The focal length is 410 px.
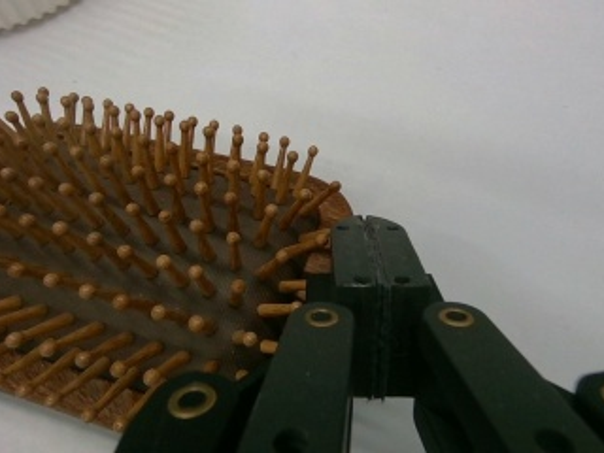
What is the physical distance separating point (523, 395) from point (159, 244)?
0.083 metres

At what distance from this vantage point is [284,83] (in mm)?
174

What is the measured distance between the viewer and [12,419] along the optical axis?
0.110 metres

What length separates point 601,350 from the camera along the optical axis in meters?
0.109

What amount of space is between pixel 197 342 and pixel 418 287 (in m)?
0.048

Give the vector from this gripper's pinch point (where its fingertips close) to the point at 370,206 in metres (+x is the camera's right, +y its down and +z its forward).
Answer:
(0.008, -0.013, 0.027)

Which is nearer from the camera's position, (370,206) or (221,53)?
(370,206)

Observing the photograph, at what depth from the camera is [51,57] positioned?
19.1 centimetres

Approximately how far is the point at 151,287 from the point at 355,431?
0.203ft

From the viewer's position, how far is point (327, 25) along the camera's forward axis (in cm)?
19.5

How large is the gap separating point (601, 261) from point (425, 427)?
3.62 inches

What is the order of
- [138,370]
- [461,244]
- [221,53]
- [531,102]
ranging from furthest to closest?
1. [221,53]
2. [531,102]
3. [461,244]
4. [138,370]

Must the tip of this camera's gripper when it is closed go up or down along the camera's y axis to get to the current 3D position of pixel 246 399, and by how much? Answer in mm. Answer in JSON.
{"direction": "down", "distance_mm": 18}

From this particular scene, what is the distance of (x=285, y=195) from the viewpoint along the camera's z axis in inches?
4.41

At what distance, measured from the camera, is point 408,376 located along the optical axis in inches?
2.98

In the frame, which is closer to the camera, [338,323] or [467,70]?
[338,323]

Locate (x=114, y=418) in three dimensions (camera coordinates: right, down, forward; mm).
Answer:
(-38, 39, 86)

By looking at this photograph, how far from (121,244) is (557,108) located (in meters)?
0.166

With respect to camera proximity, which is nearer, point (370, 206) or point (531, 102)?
point (370, 206)

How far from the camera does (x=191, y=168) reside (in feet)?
0.376

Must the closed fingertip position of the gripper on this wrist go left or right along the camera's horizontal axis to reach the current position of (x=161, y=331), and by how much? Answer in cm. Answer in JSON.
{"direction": "left", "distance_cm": 4.6}

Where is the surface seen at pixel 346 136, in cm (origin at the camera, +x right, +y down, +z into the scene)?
(1.7, -3.4, 15.6)

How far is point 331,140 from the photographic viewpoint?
15.6 centimetres

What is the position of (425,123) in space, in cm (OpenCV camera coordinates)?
(4.9, -4.0, 15.8)

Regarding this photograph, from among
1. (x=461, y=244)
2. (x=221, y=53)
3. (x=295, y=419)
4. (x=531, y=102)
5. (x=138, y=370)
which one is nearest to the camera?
(x=295, y=419)

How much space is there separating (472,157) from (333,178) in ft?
0.172

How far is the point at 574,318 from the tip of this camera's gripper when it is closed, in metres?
0.067
